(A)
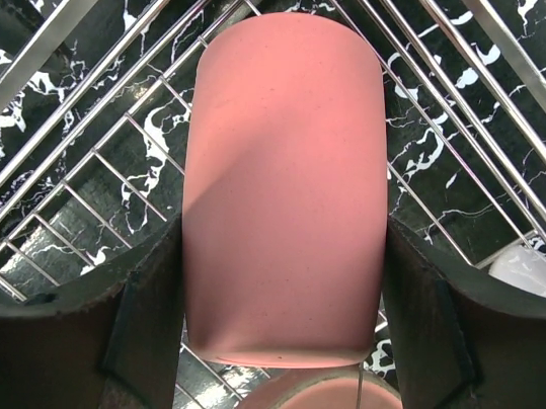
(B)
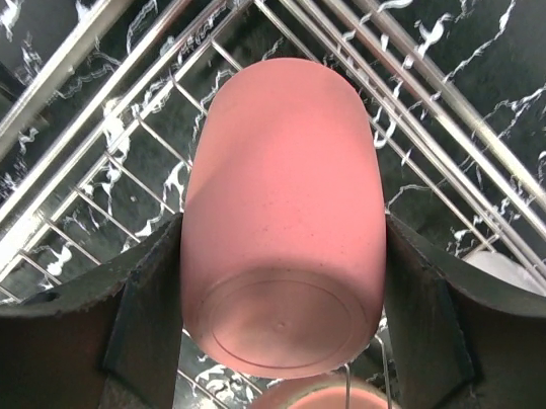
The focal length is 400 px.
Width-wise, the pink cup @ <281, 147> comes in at 61 millimeters.
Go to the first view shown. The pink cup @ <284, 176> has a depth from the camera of 107 millimeters.
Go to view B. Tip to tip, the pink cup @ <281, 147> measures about 101 millimeters.
